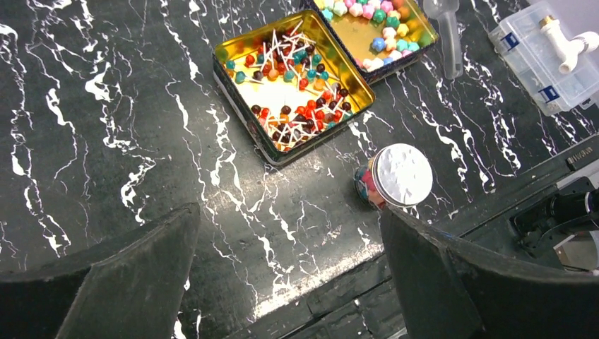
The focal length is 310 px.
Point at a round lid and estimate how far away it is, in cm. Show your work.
Location: (404, 172)
Endpoints: (394, 144), (415, 204)
Apparent size = sqrt((415 - 394)**2 + (204 - 144)**2) = 64 px
Physical size ~ 8.1 cm
Distance from the camera = focal length * physical size / apparent size = 310 * 8.1 / 64 = 39.2 cm
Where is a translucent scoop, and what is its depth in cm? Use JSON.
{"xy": [439, 14], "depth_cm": 54.4}
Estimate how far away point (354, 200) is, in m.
0.439
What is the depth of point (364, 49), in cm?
50.8
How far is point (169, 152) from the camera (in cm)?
39.8
